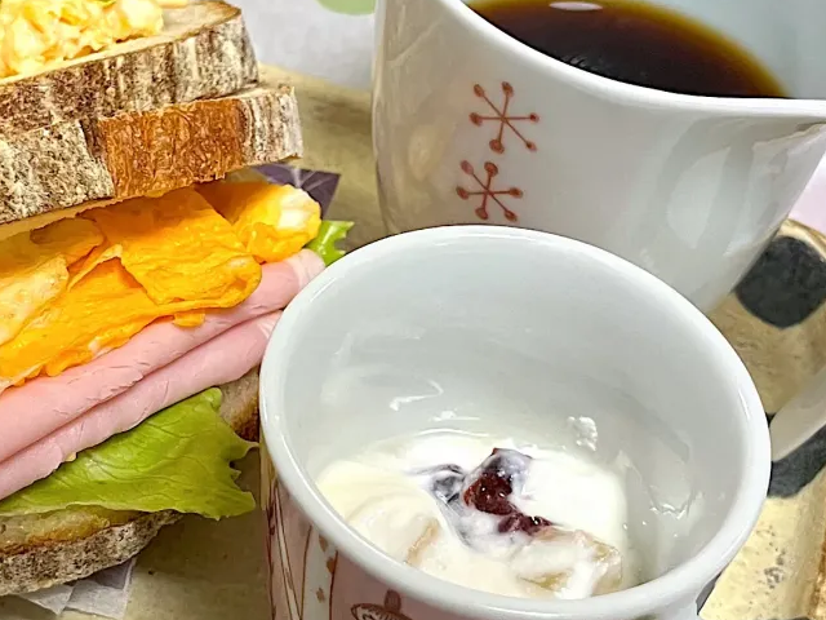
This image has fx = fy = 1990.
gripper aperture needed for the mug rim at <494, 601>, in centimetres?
7.3
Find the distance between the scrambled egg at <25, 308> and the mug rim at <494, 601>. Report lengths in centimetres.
10.8
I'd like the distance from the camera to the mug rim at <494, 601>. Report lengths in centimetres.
26.8
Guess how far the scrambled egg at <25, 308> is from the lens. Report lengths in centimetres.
34.0
